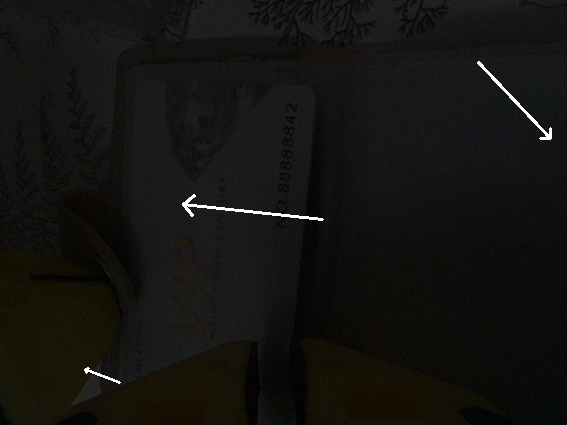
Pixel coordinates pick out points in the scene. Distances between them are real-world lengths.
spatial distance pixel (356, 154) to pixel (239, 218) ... 1.2 in
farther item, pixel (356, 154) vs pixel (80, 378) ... pixel (80, 378)
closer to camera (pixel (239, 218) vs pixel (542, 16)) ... pixel (542, 16)
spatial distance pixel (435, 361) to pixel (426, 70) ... 2.0 in
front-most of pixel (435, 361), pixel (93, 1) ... pixel (435, 361)
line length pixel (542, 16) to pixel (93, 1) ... 4.2 in
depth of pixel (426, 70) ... 3.0 in
